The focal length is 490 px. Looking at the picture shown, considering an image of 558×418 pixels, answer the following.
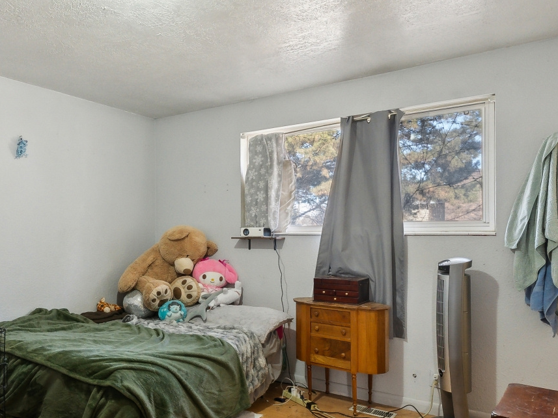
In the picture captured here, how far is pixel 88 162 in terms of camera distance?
3.90 metres

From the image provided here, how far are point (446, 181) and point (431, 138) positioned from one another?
12.2 inches

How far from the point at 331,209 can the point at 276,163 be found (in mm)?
636

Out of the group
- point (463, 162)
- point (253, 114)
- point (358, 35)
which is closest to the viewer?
point (358, 35)

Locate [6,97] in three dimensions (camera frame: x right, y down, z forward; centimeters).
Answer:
(-197, -82, 322)

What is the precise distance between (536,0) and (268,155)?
1975 mm

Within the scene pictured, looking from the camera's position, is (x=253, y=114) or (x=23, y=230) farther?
(x=253, y=114)

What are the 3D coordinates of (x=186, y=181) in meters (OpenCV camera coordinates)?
(-0.88, -0.25, 4.47)

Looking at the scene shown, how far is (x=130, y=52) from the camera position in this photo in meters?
2.96

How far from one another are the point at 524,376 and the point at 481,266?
0.68 m

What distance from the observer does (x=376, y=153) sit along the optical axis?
12.0 ft

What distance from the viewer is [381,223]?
11.9 ft

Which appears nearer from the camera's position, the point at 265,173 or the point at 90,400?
the point at 90,400

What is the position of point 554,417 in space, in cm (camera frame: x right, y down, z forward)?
(92, 73, 192)

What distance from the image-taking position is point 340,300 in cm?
346

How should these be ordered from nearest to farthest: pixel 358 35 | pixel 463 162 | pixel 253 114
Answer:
pixel 358 35, pixel 463 162, pixel 253 114

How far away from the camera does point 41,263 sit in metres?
3.46

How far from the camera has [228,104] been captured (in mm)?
4319

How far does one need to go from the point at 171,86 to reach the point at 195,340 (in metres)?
1.93

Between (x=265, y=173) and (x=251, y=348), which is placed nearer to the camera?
(x=251, y=348)

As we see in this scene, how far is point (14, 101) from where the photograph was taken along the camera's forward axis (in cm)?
328

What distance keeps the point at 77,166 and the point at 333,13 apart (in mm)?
2298

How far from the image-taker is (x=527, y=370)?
10.7 feet
